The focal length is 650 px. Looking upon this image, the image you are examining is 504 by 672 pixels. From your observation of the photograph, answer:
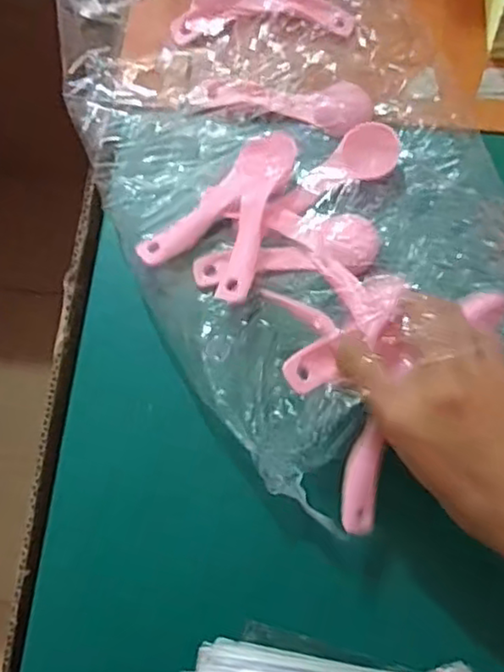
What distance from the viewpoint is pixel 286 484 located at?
0.345 m

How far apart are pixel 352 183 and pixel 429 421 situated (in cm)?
18.6

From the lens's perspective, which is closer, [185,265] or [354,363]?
[354,363]

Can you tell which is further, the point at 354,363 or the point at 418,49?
the point at 418,49

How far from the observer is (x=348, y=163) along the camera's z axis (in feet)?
1.346

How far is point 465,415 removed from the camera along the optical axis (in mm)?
272

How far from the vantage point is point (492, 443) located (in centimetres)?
26.7

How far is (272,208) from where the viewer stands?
40.0 centimetres

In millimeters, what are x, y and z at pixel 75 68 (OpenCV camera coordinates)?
(-110, -166, 434)

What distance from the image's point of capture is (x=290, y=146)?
16.02 inches

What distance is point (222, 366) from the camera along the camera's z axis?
0.391 metres

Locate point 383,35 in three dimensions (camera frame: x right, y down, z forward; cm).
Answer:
(8.7, -19.5, 44.5)

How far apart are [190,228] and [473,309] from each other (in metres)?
0.177

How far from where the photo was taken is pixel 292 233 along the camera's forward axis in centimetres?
39.9

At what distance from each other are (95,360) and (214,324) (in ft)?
0.251

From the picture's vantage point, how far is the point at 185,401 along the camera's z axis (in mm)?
391

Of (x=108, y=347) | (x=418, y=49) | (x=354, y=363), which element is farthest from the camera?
(x=418, y=49)

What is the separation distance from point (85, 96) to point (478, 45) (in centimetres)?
25.9

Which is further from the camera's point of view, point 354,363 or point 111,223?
point 111,223

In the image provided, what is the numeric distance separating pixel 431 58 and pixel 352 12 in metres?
0.061

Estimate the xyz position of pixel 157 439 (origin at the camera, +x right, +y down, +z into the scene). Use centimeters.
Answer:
(-5.6, 6.3, 38.9)

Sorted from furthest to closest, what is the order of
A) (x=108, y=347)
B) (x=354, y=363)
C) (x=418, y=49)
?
(x=418, y=49)
(x=108, y=347)
(x=354, y=363)

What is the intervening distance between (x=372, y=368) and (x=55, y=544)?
0.216 meters
